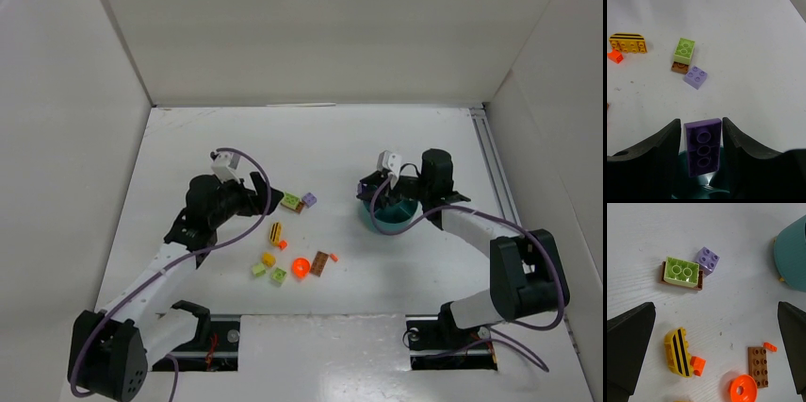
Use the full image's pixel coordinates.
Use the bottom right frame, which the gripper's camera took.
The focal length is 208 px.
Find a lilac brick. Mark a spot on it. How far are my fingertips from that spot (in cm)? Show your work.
Where the fingertips would meet: pixel (714, 306), depth ≈ 14.9 cm
Lilac brick: pixel (708, 260), depth ≈ 32.7 cm
Forward = object depth - fingertip depth = 32.7 - 14.9 = 17.8 cm
Right of the fingertips ≈ -1.6 cm
Down from the fingertips ≈ -5.3 cm
Distance = √(forward² + right² + down²) = √(17.8² + (-1.6)² + (-5.3)²) = 18.6 cm
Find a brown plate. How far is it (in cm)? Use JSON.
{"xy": [758, 365], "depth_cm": 33.2}
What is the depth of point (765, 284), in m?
0.402
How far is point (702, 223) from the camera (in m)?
0.363
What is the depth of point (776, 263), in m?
0.408
